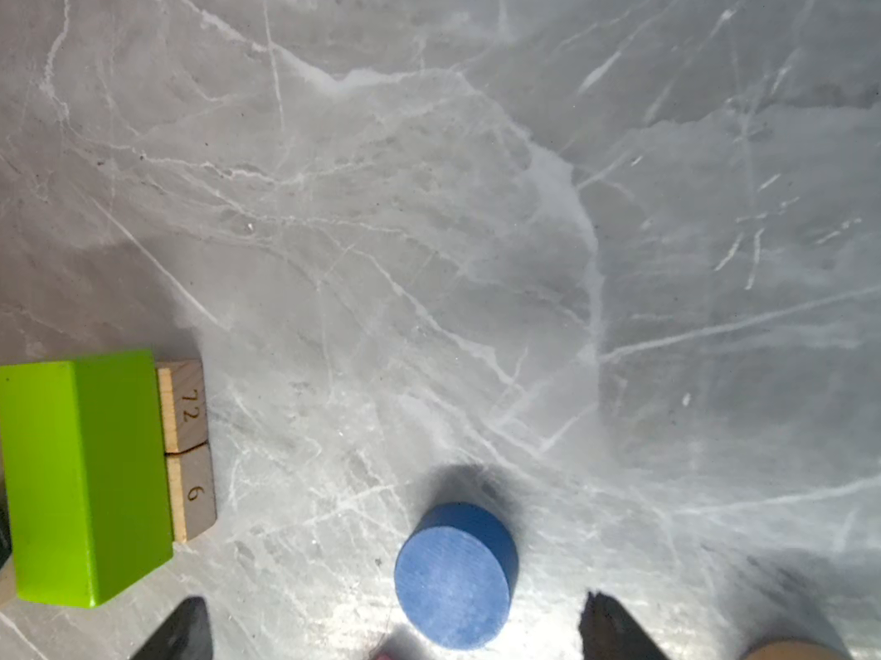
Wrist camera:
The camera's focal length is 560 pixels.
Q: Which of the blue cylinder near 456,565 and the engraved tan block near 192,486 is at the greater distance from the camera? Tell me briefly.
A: It would be the engraved tan block.
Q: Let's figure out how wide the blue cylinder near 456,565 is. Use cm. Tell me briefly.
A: 3.0 centimeters, roughly.
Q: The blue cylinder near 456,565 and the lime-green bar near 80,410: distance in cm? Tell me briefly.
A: Roughly 10.2 centimeters.
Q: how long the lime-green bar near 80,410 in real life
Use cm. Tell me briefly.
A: 5.9 centimeters, roughly.
